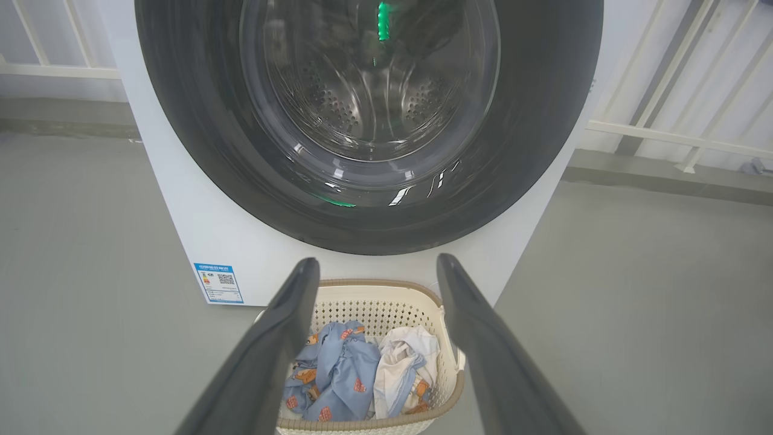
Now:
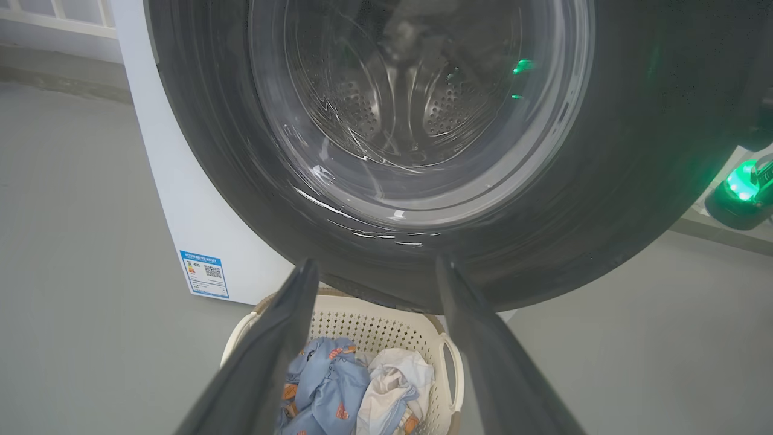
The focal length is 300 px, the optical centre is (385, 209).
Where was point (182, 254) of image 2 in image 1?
[196, 266]
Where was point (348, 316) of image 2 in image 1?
[355, 304]
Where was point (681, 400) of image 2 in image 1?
[676, 345]
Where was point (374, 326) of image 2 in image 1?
[380, 310]
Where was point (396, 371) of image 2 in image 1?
[403, 343]
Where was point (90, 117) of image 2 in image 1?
[86, 155]
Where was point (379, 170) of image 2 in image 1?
[364, 165]
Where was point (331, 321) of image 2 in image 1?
[340, 311]
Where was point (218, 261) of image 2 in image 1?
[230, 268]
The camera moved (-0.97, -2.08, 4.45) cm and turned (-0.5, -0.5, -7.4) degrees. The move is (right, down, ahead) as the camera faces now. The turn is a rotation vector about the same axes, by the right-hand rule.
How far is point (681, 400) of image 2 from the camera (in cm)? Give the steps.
In image 1: (676, 345)
Lens distortion: too large to triangulate
Estimated depth ~ 56.9 cm
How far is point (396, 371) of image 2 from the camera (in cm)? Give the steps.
In image 1: (403, 343)
Lens distortion: small
Without the rotation = (403, 343) rotated by (0.5, 0.5, 7.4) degrees = (388, 341)
Parallax in y = 341 - 371 = -30 px
Pixels from centre = 341 - 209 = 132 px
Depth = (focal length * move down - pixels from centre * move ahead) / parallax = (300 * (-2.08) - 132 * 4.45) / (-30) = (-624 - 587.4) / (-30) = -1211.4 / (-30) = 40.4 cm
